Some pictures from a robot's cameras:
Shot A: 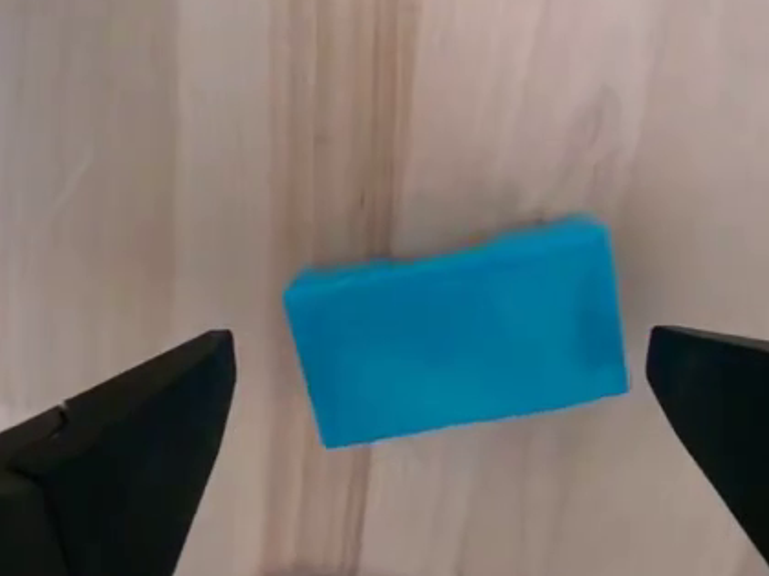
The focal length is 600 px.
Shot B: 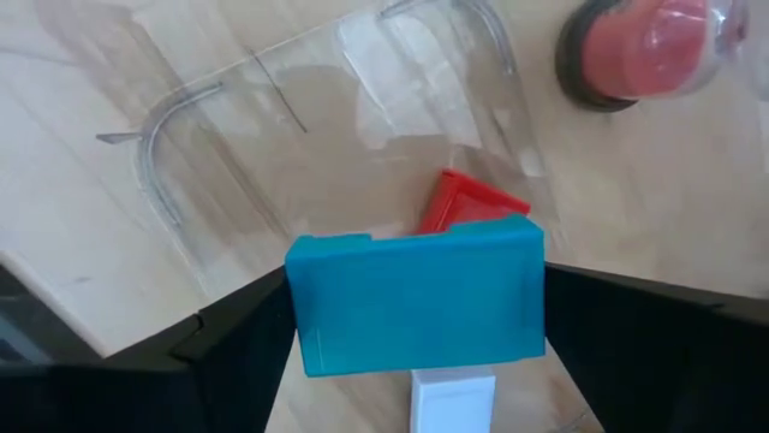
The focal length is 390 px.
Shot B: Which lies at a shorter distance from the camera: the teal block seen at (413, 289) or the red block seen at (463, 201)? The teal block
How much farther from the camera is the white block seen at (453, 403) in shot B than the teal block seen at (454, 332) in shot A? 64 millimeters
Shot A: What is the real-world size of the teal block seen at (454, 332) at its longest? Approximately 61 millimeters
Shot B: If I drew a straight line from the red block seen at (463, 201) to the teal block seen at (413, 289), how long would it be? Approximately 76 millimeters
